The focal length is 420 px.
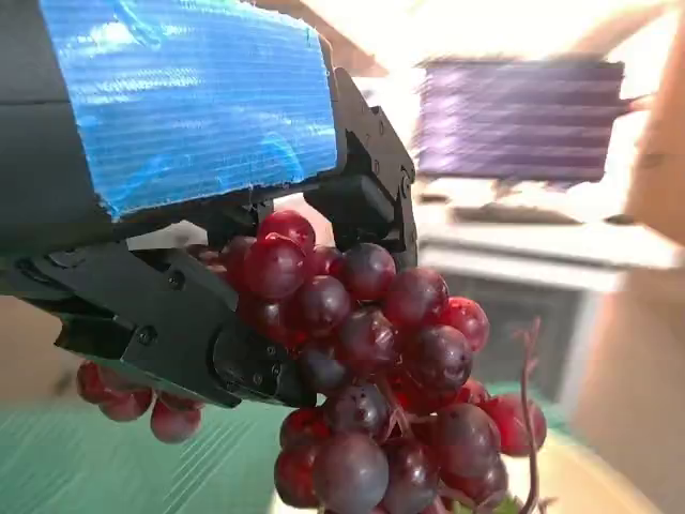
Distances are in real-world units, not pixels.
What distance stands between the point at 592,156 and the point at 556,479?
3.827 ft

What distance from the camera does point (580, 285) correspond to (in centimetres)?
111.5

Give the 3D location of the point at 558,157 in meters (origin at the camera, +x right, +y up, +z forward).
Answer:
(0.638, 0.299, 1.224)

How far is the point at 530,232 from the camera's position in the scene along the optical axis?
3.735 feet

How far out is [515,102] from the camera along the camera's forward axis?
1.20 m

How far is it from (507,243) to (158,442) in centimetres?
99.9

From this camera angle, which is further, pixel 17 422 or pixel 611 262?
pixel 611 262

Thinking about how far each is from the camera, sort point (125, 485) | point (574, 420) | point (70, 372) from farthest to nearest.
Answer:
1. point (574, 420)
2. point (70, 372)
3. point (125, 485)

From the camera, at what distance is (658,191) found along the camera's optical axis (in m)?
3.42

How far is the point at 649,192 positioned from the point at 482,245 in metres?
3.26

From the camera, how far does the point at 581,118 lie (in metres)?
1.18

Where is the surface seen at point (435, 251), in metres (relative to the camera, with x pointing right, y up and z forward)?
(0.269, 0.024, 1.204)

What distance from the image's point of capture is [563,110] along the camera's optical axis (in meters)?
1.19

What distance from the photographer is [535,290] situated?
1.47 metres

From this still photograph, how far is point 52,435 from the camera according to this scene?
361 mm

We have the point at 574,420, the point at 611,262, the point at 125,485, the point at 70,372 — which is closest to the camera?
the point at 125,485

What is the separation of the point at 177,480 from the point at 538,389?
1.50 metres

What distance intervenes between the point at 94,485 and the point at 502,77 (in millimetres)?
1286

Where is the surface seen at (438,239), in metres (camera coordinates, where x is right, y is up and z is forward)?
(0.277, 0.058, 1.198)

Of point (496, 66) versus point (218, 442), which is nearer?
point (218, 442)

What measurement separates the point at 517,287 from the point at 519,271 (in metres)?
0.37

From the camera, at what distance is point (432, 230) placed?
119.3cm

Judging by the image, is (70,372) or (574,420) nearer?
(70,372)
